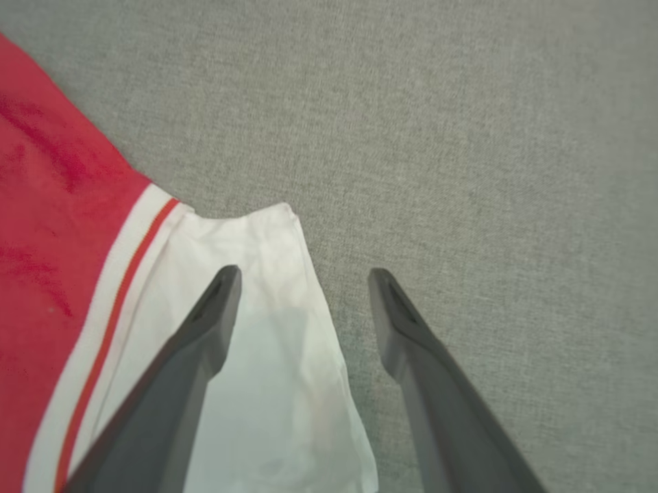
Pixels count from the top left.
Operator: what depth is point (206, 47) at
Tell me briefly.
Robot: Roughly 15.6cm.
Operator: Please report the distance between the lens and point (628, 127). Tell me briefly.
Robot: It's roughly 19.1cm from the lens.
Operator: Need to know how much deeper point (261, 44) is than point (96, 155). Tell me briefly.
Robot: 3.3cm farther.
Operator: does point (528, 447) exceed 9cm in distance from the camera
(yes/no)
Robot: Yes.
Operator: Along the viewing direction, how far away is point (375, 233)? Tell me briefly.
Robot: Roughly 15.1cm.
Operator: Camera-to-point (33, 272) range? Tell me briefly.
Robot: It's 11.7cm away.
Operator: Kindly provide the distance between point (96, 155) and point (206, 47). Tell me briefly.
Robot: Just about 7.5cm.
Operator: What's the straight distance from point (528, 447) over to point (375, 233)? Tell me briefly.
Robot: Close to 10.8cm.
